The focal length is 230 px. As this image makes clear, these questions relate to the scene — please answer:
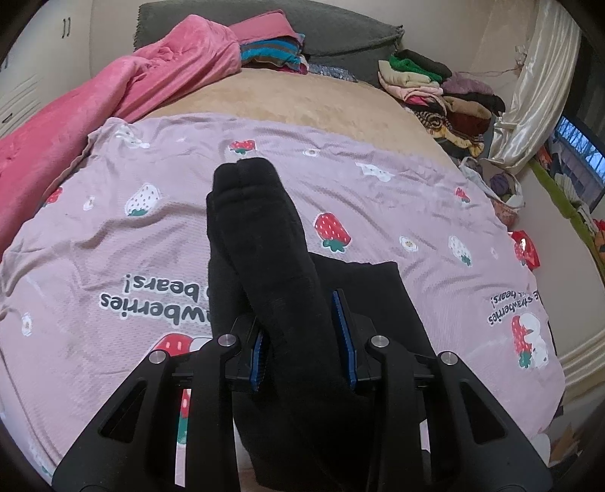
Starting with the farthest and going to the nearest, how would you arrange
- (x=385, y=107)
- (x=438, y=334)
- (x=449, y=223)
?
1. (x=385, y=107)
2. (x=449, y=223)
3. (x=438, y=334)

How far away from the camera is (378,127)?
773mm

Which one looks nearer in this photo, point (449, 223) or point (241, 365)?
point (241, 365)

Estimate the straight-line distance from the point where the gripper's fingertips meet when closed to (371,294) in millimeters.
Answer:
163

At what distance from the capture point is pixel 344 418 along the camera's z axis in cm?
7.2

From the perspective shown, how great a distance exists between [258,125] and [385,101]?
99.8 centimetres

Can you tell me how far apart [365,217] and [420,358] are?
1.077ft

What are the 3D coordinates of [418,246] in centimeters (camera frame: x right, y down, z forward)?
(20.1, 0.9, 36.8)

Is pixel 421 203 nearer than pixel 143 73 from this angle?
Yes

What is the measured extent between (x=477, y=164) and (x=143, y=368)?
6.159 feet

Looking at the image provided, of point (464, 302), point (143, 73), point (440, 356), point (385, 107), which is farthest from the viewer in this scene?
point (385, 107)

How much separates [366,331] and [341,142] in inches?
21.06

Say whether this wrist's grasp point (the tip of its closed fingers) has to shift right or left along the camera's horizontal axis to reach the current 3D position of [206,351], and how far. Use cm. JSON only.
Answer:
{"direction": "left", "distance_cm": 3.4}

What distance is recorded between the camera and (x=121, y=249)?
234 millimetres

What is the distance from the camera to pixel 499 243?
0.454 metres

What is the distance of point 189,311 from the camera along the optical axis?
22.6 centimetres

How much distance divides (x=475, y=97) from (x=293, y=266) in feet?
6.619

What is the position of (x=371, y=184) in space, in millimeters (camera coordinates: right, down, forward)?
(141, -114, 451)

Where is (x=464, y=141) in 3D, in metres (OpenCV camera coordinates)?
(1.207, -0.740, 1.308)

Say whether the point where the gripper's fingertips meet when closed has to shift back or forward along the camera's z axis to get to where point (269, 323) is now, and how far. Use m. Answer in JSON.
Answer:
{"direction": "back", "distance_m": 0.040}

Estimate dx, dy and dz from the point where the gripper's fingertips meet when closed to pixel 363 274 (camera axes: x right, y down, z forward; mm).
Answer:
(78, 7, 155)

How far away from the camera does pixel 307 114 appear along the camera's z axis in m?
0.694

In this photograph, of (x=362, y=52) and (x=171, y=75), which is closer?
(x=171, y=75)

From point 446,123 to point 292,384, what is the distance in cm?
178.7

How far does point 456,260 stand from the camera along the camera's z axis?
37.0 centimetres

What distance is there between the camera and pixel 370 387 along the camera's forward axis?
6.4 cm

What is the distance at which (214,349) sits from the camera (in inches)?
2.88
